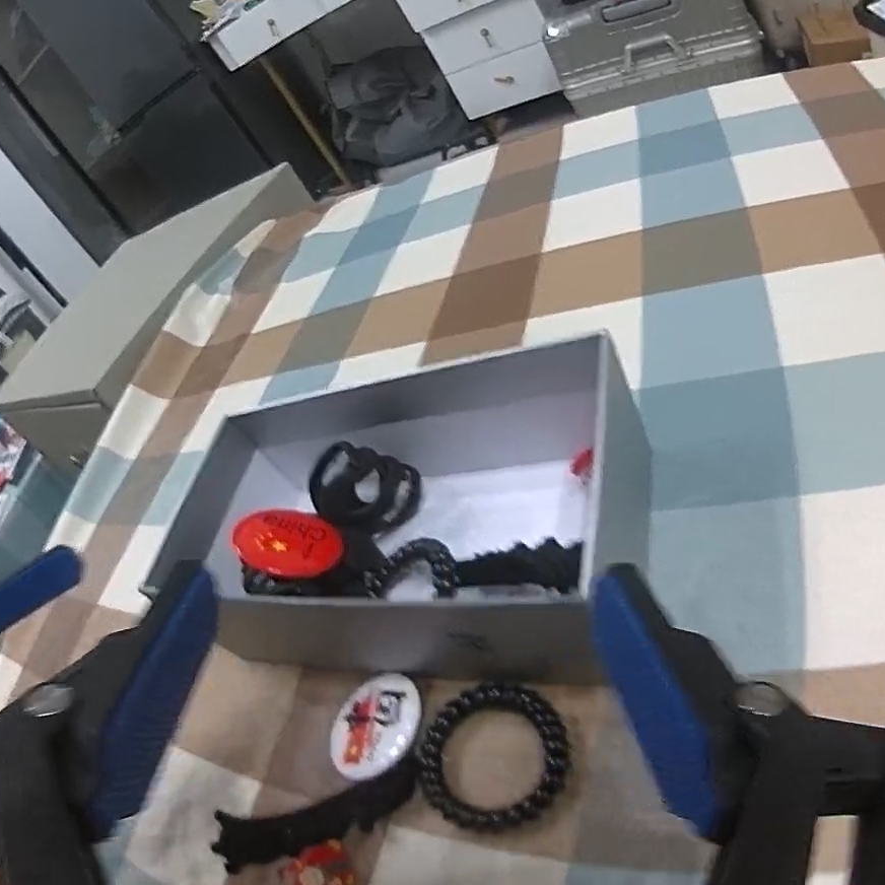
Prompt: If this photo were rotated 90 degrees counterclockwise, would the red badge near (287, 540) end up nearer the top or bottom?
Response: bottom

Prompt: Trimming the picture strip by strip from its top, does the white badge near (377, 721) survive longer than the red badge near (287, 540)?
Response: yes

